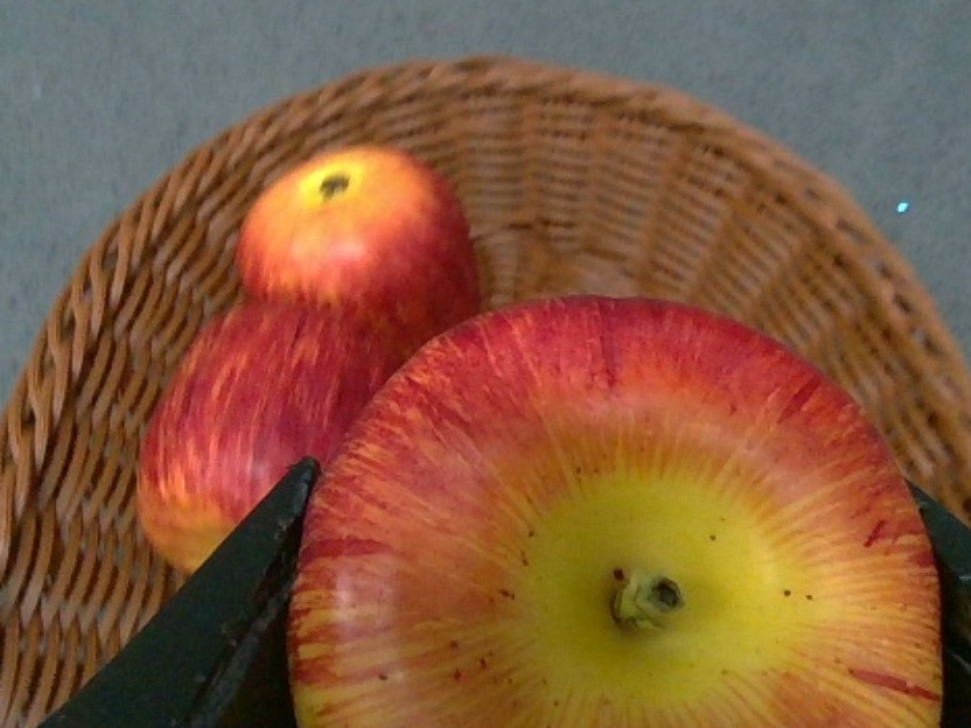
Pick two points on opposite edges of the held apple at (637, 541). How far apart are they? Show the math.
Physical size ≈ 5.6 cm
Edges: (303, 541), (926, 541)
Size in the image = 926 - 303 = 623 px
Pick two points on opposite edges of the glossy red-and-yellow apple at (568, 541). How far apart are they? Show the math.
Physical size ≈ 5.7 cm
Edges: (303, 541), (928, 541)
Size in the image = 928 - 303 = 625 px
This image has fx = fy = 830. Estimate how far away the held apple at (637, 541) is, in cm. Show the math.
Distance = focal length · physical size / size in the image = 830 · 5.6 / 623 = 7.5 cm
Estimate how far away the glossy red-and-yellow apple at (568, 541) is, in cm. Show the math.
Distance = focal length · physical size / size in the image = 830 · 5.7 / 625 = 7.6 cm
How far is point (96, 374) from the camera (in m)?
0.213
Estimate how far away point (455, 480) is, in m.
0.073
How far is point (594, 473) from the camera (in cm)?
7.4
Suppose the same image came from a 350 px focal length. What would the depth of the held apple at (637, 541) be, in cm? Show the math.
Distance = focal length · physical size / size in the image = 350 · 5.6 / 623 = 3.1 cm
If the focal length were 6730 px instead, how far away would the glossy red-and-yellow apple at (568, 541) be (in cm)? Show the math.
Distance = focal length · physical size / size in the image = 6730 · 5.7 / 625 = 61.4 cm
